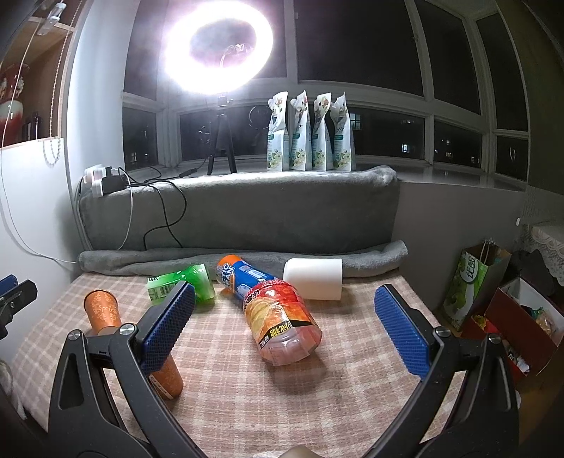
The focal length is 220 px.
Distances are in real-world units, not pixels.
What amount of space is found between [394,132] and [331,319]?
126.2cm

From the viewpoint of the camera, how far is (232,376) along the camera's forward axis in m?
0.226

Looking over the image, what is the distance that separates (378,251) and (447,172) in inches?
49.95

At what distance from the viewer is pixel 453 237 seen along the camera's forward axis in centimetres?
48.6

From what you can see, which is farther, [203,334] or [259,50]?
[259,50]

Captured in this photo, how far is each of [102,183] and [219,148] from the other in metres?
0.329

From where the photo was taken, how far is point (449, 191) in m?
0.442

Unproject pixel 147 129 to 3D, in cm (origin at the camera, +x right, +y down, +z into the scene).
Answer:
(-73.8, -50.9, 94.0)

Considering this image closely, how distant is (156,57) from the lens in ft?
2.690

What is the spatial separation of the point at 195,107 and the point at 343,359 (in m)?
1.288

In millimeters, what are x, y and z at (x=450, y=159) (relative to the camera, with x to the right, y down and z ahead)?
(1202, -461, 1171)

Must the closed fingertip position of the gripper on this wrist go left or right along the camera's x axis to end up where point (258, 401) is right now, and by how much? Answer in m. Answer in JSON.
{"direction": "left", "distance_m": 0.030}

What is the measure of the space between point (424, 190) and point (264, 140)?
0.941 meters

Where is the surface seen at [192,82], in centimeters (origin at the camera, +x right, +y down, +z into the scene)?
(-22.9, -35.3, 43.0)

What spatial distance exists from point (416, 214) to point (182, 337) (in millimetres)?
552

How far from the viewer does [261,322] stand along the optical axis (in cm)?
24.1

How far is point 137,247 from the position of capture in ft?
1.537

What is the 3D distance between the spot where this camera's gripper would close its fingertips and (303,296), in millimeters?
251

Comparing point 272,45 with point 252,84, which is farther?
point 252,84

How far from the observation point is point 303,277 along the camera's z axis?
1.152 feet

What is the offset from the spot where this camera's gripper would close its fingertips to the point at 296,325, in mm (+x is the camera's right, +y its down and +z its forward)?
(14, 78, 95)

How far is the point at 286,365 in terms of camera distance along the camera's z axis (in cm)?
24.5

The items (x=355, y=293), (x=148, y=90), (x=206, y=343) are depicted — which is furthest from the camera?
(x=148, y=90)

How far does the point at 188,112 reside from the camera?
1059 mm

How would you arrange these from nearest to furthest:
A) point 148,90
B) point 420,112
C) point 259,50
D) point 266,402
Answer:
point 266,402 → point 259,50 → point 148,90 → point 420,112

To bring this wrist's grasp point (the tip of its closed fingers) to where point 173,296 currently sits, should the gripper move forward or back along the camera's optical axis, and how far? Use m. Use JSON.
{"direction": "back", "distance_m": 0.040}

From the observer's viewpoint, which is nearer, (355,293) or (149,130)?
(355,293)
